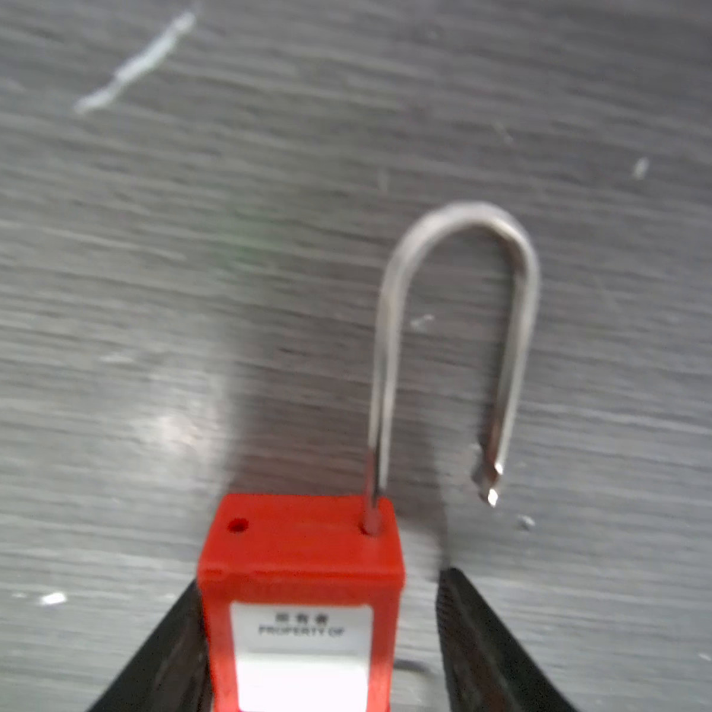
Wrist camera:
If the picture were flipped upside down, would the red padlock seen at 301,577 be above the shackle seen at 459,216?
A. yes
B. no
A
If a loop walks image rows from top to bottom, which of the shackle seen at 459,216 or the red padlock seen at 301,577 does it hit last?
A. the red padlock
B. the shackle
A
